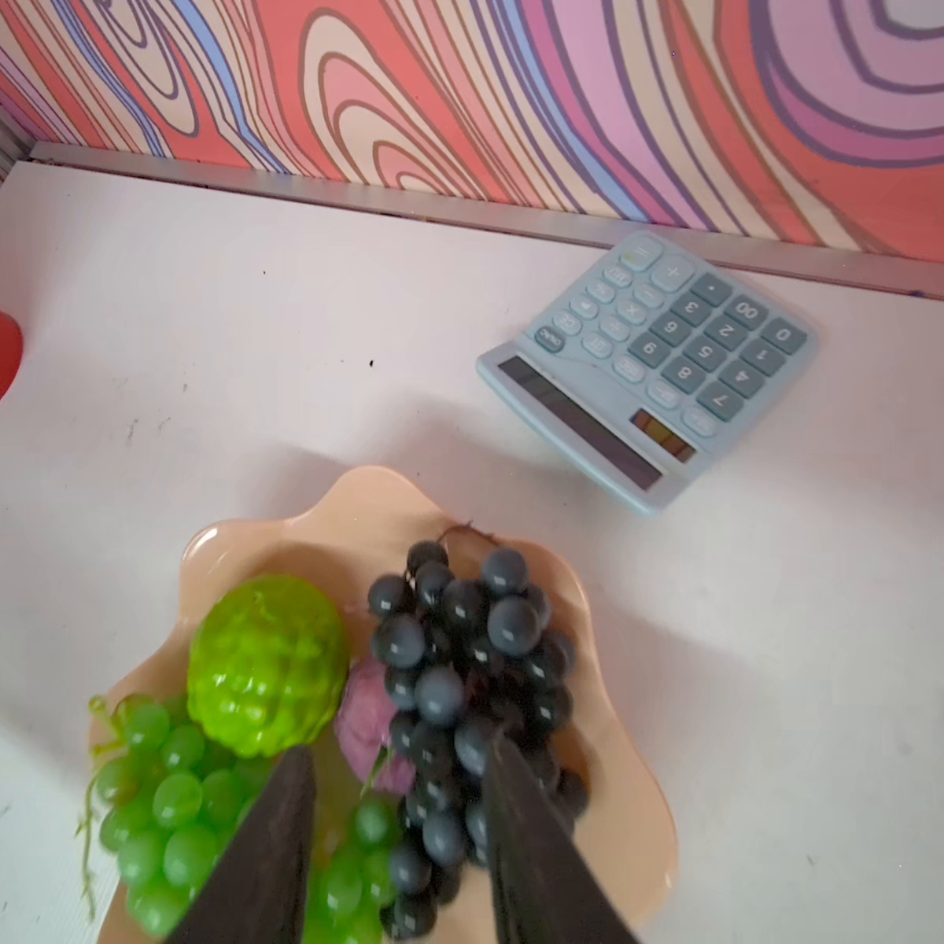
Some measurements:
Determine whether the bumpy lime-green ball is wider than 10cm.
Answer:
no
